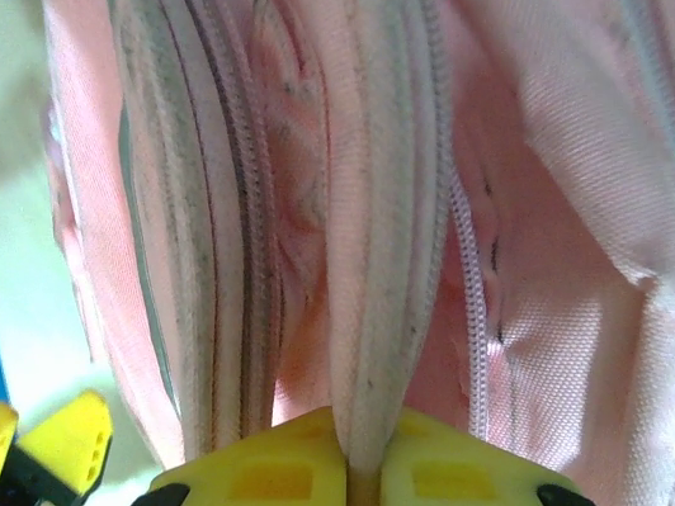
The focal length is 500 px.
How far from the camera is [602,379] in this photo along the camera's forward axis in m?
0.10

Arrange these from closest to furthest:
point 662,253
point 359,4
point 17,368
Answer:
point 359,4, point 662,253, point 17,368

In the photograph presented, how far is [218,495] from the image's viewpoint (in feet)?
0.21

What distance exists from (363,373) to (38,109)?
25.85 inches

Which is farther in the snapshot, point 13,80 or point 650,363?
point 13,80

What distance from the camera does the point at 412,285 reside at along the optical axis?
0.227 ft

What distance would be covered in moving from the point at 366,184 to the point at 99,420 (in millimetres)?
343

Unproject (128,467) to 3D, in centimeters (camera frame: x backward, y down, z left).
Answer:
(-64.5, 27.5, 26.7)

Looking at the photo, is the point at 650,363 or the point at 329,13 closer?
the point at 329,13

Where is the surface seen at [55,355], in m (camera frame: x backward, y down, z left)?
(-0.598, 0.122, 0.333)

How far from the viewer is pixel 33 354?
0.58 metres

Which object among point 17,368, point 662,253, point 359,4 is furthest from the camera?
point 17,368

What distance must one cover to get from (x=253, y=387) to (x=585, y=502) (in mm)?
57

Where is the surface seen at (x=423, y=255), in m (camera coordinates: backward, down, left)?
(-0.069, 0.000, -0.012)

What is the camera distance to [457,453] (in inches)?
2.82

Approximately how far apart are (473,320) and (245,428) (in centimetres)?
4.9

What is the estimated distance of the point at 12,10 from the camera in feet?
1.90

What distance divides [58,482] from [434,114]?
0.37 metres

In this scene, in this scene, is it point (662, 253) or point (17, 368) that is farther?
point (17, 368)

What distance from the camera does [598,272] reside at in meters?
0.10

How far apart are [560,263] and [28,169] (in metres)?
0.64

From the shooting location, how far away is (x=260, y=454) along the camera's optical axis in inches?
2.85

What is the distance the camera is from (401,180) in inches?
2.65
